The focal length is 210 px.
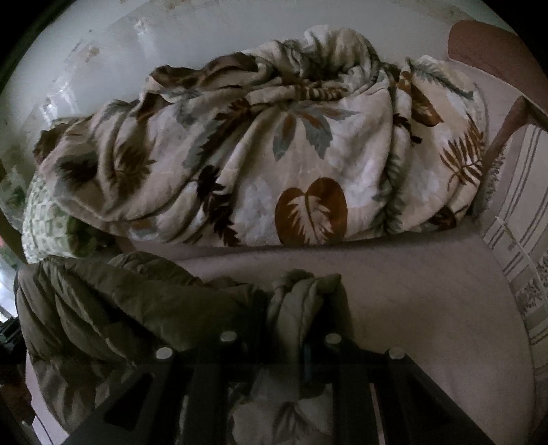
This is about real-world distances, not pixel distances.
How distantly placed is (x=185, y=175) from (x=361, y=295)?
1.039 ft

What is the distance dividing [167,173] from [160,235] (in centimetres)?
10.2

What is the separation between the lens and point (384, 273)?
0.302 metres

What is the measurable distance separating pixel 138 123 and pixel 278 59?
278 mm

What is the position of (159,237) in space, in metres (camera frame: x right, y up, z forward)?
(-0.197, 0.004, 0.311)

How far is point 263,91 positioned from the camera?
267 mm

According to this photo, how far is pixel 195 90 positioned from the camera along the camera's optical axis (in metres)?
0.278

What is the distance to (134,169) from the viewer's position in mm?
293

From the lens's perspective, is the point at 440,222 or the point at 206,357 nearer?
the point at 206,357

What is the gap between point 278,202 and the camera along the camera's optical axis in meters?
0.300

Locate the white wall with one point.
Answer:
(206, 38)

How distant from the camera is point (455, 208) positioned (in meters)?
0.256

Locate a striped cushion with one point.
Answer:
(521, 219)

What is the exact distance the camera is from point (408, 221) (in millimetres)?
269

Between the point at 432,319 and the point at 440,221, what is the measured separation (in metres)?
0.154

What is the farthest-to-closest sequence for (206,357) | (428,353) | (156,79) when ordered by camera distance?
(156,79) → (428,353) → (206,357)

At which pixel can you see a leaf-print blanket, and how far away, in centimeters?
(260, 164), 28.6 centimeters

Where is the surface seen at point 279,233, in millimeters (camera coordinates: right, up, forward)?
(5, 9, 325)

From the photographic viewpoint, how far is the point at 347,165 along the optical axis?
0.878ft
